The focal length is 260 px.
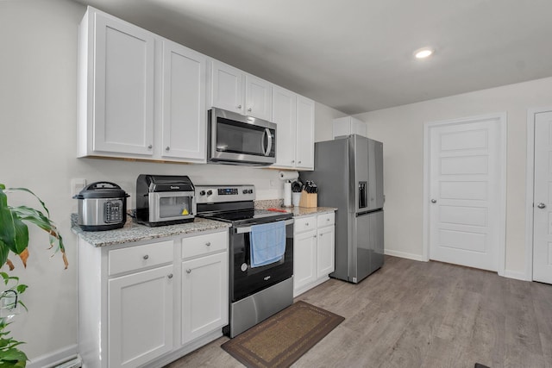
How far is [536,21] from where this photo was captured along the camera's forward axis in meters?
2.05

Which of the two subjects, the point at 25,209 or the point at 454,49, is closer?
the point at 25,209

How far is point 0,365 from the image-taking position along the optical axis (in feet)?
2.83

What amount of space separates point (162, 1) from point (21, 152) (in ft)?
4.51

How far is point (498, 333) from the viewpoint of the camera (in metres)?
2.14

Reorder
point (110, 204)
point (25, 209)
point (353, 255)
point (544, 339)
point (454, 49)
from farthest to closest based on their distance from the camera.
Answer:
point (353, 255) → point (454, 49) → point (544, 339) → point (110, 204) → point (25, 209)

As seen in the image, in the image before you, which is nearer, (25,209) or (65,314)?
(25,209)

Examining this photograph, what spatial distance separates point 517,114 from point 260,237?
11.9 feet

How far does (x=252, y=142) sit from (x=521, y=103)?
3.47 meters

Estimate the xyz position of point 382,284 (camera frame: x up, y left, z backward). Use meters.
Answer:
(-1.22, -1.28, -3.14)

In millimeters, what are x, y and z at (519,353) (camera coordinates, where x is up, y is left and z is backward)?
(-1239, -1777, -1904)

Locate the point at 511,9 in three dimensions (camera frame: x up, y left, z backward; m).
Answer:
(1.28, -1.73, -1.92)

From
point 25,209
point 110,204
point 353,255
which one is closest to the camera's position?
point 25,209

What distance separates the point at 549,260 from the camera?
3164 millimetres

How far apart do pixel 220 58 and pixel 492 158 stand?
3721mm

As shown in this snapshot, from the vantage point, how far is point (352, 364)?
1796mm

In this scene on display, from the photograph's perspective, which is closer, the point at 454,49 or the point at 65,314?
the point at 65,314

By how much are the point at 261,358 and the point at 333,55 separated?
107 inches

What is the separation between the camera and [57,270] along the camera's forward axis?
181cm

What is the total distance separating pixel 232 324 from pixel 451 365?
1572 mm

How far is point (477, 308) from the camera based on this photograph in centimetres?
257

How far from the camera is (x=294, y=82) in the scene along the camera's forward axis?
330 cm

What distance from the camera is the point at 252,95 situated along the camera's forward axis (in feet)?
8.58
